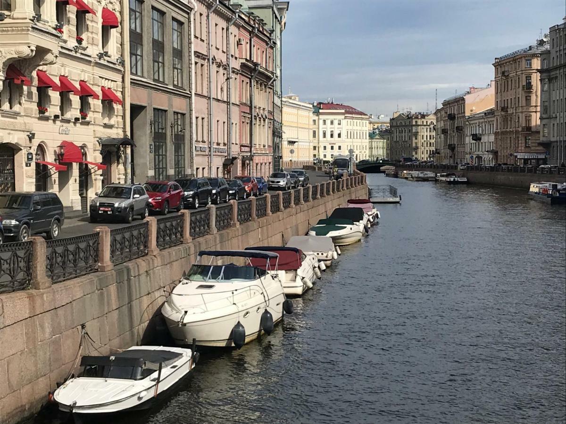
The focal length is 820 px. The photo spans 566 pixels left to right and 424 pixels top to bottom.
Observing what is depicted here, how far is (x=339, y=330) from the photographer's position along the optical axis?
85.9 ft

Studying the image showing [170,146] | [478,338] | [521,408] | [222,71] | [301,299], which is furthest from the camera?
[222,71]

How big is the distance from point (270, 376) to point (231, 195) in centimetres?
2906

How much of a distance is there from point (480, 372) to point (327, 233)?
25.5 meters

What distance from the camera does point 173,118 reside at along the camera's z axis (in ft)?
171

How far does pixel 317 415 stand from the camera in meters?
18.5

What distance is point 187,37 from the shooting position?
178ft

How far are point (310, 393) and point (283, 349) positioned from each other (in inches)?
139

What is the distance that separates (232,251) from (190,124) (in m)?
30.6

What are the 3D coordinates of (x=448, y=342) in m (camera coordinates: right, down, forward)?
(5.11, 4.05, 25.23)

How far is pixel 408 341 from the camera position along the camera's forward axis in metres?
25.1

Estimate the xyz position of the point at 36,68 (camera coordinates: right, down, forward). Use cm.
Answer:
(-948, -553, 3133)

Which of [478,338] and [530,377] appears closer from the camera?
[530,377]

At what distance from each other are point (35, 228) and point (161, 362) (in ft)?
28.2

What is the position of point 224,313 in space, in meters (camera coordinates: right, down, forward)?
(-1.52, 2.66, 21.27)

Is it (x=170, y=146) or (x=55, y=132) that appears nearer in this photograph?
(x=55, y=132)

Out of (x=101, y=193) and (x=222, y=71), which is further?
(x=222, y=71)

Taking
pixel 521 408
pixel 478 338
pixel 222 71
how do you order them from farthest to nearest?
pixel 222 71 → pixel 478 338 → pixel 521 408

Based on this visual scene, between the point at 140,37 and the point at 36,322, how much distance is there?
33.0m

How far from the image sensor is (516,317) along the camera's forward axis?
28.9m

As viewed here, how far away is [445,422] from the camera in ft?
60.9

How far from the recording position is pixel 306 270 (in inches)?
1291

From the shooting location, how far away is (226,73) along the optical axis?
65562 mm
